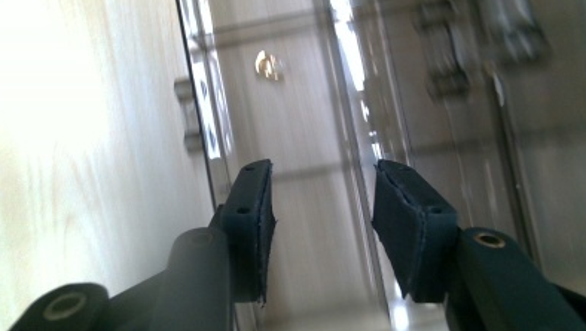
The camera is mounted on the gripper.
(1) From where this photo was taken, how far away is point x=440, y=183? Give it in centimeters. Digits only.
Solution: 16.2
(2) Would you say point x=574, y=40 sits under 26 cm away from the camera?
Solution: yes
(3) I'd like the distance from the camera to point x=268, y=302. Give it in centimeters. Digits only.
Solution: 16.4
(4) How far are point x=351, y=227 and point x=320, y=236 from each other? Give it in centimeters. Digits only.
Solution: 1.6
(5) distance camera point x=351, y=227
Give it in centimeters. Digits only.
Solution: 16.3
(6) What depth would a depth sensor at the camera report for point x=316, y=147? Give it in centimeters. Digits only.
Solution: 16.3
